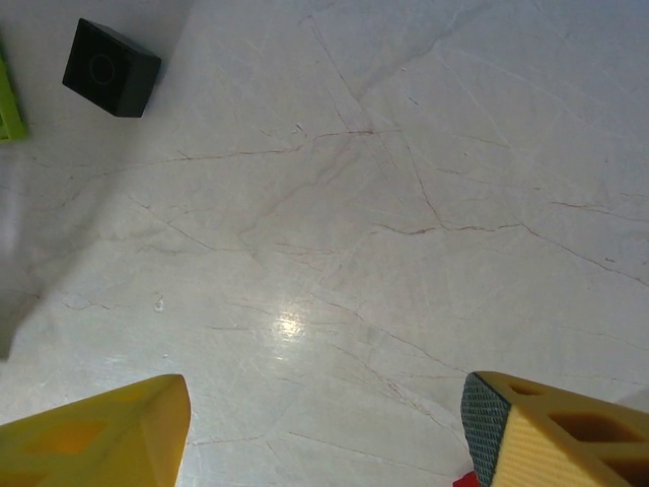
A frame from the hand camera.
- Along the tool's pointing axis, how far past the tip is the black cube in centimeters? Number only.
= 12.9
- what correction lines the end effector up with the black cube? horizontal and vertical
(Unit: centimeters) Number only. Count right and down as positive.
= [-9.7, -6.4]
